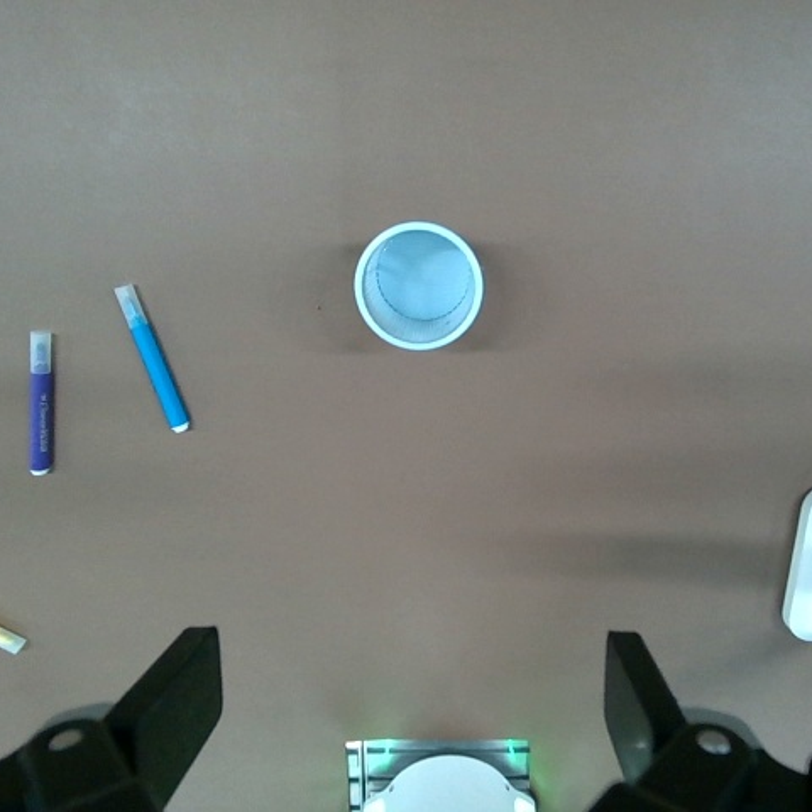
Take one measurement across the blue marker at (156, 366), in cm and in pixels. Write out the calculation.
True span ≈ 13.2 cm
Endpoints: (123, 287), (183, 430)
Span in the image = sqrt((183 - 123)^2 + (430 - 287)^2) = 155 px
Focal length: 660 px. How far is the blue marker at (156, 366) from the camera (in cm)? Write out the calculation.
Depth = focal length * true span / span in the image = 660 * 13.2 / 155 = 56.2 cm
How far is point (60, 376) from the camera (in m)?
0.572
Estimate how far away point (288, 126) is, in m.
0.518
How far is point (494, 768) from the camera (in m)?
0.700
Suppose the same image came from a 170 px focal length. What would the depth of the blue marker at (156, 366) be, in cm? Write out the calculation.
Depth = focal length * true span / span in the image = 170 * 13.2 / 155 = 14.5 cm
